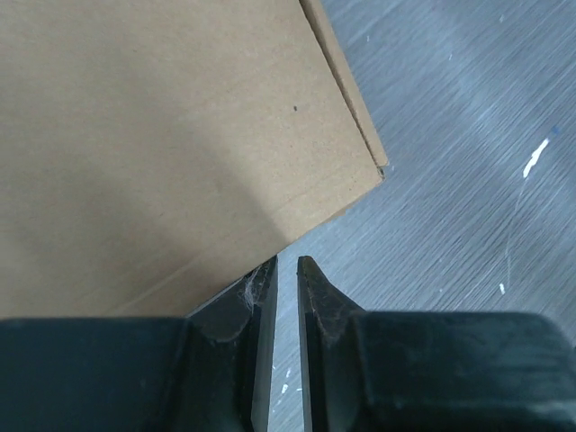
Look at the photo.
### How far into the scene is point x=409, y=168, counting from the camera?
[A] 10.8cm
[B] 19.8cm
[B] 19.8cm

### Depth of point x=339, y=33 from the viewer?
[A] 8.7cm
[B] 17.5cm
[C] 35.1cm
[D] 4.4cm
[B] 17.5cm

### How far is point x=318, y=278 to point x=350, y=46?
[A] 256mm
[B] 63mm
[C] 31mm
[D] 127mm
[D] 127mm

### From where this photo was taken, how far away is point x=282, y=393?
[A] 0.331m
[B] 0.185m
[B] 0.185m

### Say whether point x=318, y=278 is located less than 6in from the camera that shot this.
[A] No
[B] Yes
[B] Yes

